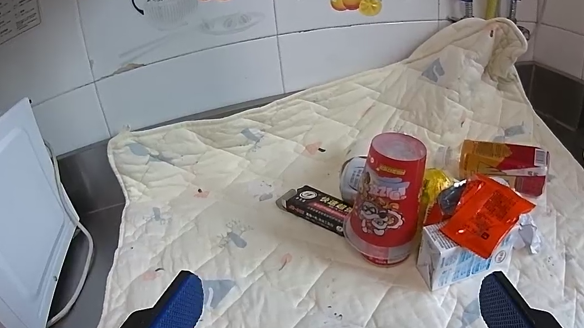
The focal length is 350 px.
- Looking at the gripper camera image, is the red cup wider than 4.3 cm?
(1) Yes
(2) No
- 1
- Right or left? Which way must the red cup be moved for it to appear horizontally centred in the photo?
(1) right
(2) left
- 2
